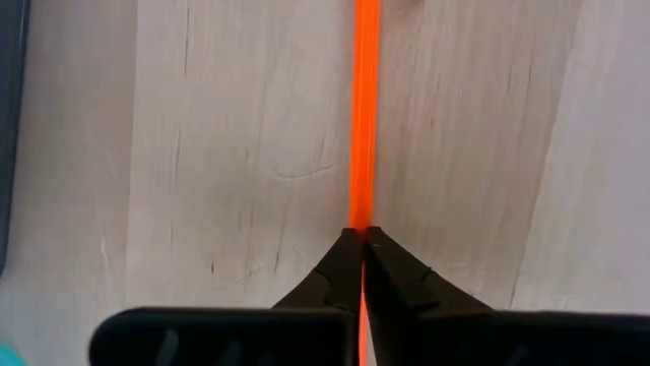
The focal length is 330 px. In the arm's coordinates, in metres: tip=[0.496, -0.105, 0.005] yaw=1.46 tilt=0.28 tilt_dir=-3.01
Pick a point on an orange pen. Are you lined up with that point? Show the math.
Orange pen: at (365, 113)
Where the gripper would land: (358, 240)
Gap right in the picture ≈ 0.001 m
Gap up in the picture ≈ 0.042 m
Picture right, in the arm's axes = (cos(yaw), sin(yaw)) = (cos(1.46), sin(1.46)) = (0.111, 0.994)
Picture up, in the arm's axes = (-sin(yaw), cos(yaw)) = (-0.994, 0.111)
Move = gap right · picture right + gap up · picture up = 0.001 · (0.111, 0.994) + 0.042 · (-0.994, 0.111) = (-0.042, 0.006) m
Target = tip + move = (0.496, -0.105) + (-0.042, 0.006) = (0.454, -0.099) m
Length of the move = √((-0.042)² + 0.006²) = 0.042 m
Lined up (within 0.02 m)? 0.042 ≥ 0.02, so no
